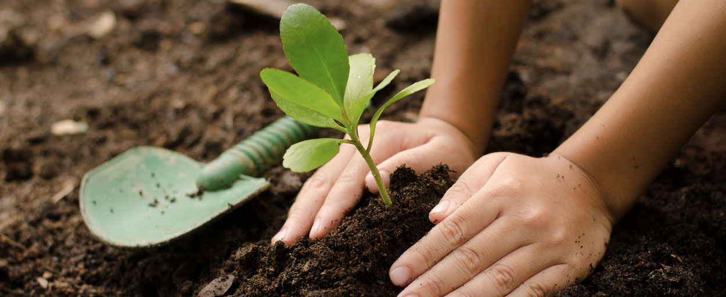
What is the depth value of the trowel handle at [255, 153]? Answer: 468 mm
What is the depth value of the young plant at [327, 89]? Answer: 317 mm
What is the depth value of the garden trowel at [179, 186]? Answer: 477 mm
